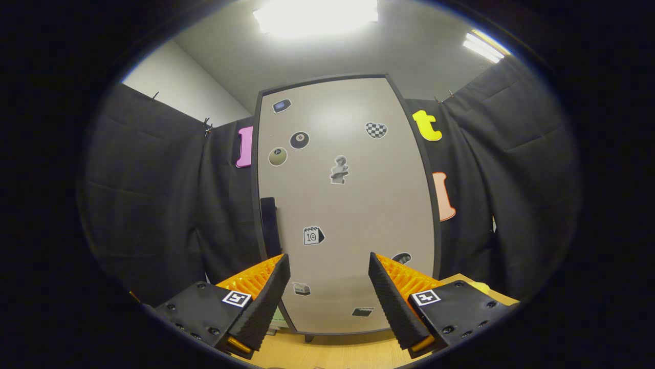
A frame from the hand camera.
depth of the spot at (386, 249) - 281 mm
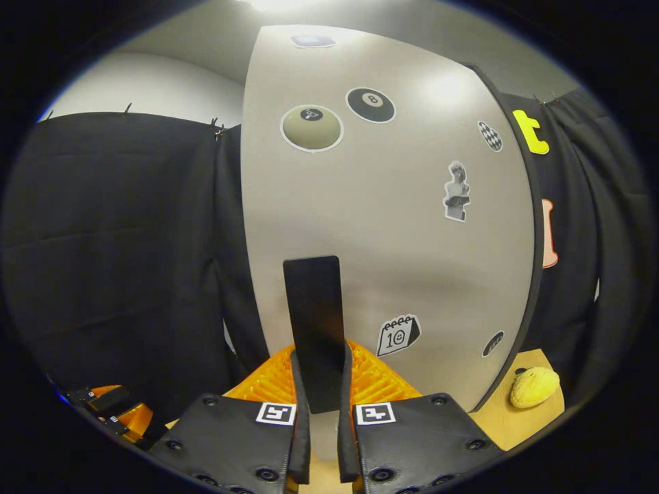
depth of the spot at (362, 186) - 163 mm
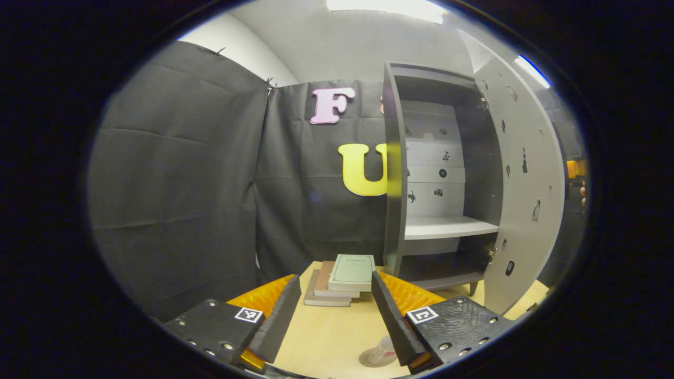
depth of the spot at (200, 196) - 586 mm
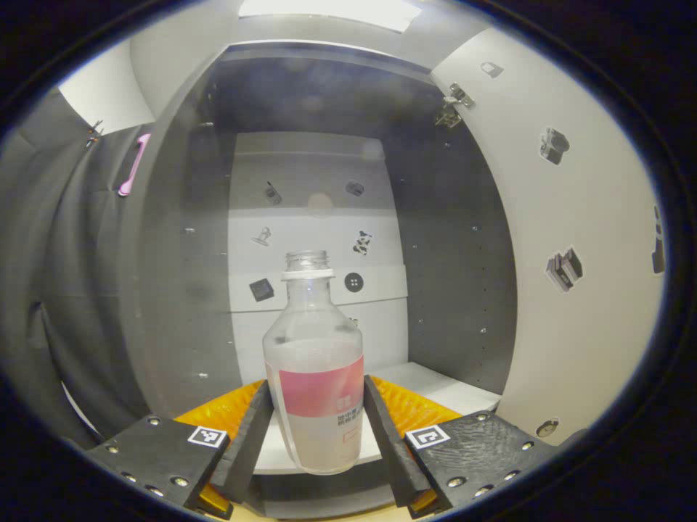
depth of the spot at (205, 370) - 189 mm
